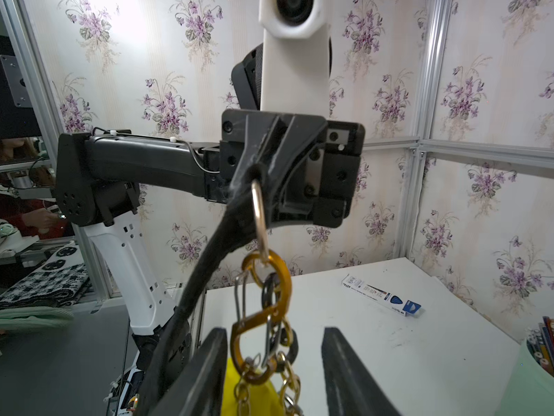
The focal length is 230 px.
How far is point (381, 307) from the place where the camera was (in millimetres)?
635

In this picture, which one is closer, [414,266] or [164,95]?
[164,95]

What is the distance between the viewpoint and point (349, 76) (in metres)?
0.67

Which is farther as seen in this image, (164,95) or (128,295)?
(164,95)

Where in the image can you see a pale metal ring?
(259, 219)

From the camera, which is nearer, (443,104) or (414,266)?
(443,104)

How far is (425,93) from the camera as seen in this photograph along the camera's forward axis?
710mm

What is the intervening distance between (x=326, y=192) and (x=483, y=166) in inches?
26.38

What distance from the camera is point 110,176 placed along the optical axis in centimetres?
29.5

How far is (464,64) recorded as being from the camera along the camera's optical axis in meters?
0.62

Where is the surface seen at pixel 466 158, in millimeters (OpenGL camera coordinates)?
(518, 125, -651)

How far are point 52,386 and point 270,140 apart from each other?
0.67 meters

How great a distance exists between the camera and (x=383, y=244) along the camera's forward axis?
2.878 ft

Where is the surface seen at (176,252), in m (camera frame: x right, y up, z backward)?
(-0.319, -0.131, -0.726)

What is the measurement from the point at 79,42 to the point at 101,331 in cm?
64.9

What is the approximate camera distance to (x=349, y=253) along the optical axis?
0.86 metres

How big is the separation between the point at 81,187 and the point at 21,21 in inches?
19.02

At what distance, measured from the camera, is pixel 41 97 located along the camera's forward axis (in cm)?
51.6

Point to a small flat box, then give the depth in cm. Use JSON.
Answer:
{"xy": [381, 296], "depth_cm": 65.9}
